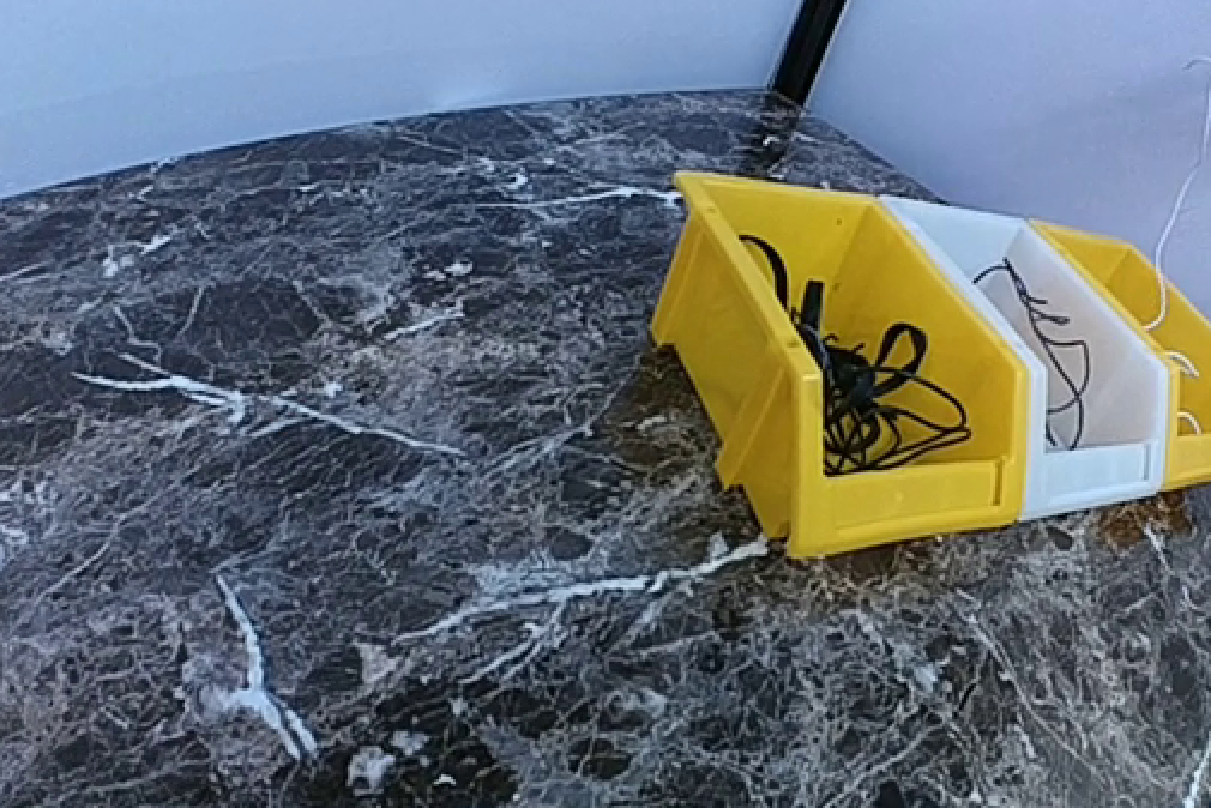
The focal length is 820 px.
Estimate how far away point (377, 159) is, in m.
0.459
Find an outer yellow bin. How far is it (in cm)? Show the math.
Position in the image: (725, 324)
Edges: (681, 359), (1028, 386)
Size in pixels = √((1028 − 681)² + (386 − 359)²) = 348 px
Actual size ≈ 15.6 cm
Distance from the camera = focal length × actual size / size in pixels = 820 × 15.6 / 348 = 36.8 cm
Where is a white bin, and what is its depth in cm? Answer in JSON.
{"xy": [1113, 463], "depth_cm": 36.5}
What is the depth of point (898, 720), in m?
0.275
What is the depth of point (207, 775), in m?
0.192
